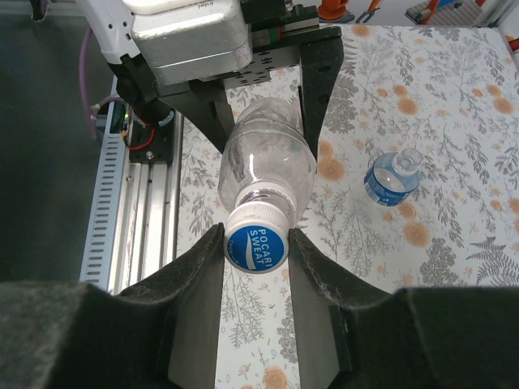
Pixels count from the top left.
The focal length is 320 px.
Q: Hey, quick one: which is bigger in the real world, the labelled bottle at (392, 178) or the white bottle cap at (256, 230)?
A: The labelled bottle
Q: Left or right: in which direction does the labelled bottle need to move to be horizontally centred, with the camera kept still?
A: Left
Q: Which way across the photo must the labelled bottle be dragged so that it reaches the white bottle cap at (256, 230)? Answer right or left.
A: Left
Q: The labelled bottle is fixed in place. Closer to the camera or farther from it: which way does the white bottle cap at (256, 230) have to go to reach it?
A: Farther
